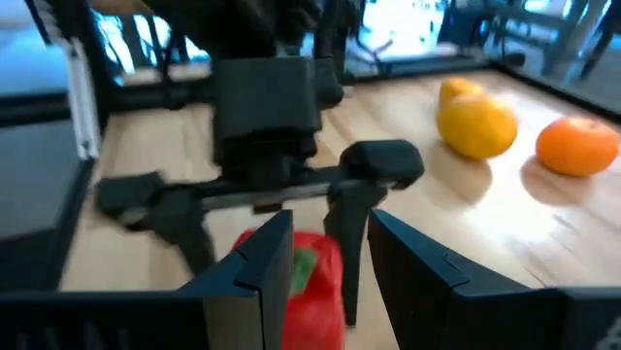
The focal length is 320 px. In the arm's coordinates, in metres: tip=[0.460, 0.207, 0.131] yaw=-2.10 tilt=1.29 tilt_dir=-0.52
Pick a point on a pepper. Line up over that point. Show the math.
Pepper: pixel (312, 285)
Spot straight below the gripper: (335, 309)
Offset right in the image ~ -0.009 m
Offset up in the image ~ 0.009 m
Image right, in the arm's axes = (cos(yaw), sin(yaw)) = (cos(-2.10), sin(-2.10)) = (-0.505, -0.863)
Image up, in the arm's axes = (-sin(yaw), cos(yaw)) = (0.863, -0.505)
Move = offset right * image right + offset up * image up = -0.009 * (-0.505, -0.863) + 0.009 * (0.863, -0.505) = (0.012, 0.003) m
Target = tip + move = (0.460, 0.207) + (0.012, 0.003) = (0.472, 0.210) m
Distance to move = sqrt(0.012**2 + 0.003**2) = 0.012 m
Lined up before moving (within 0.02 m)? 0.012 < 0.02, so yes
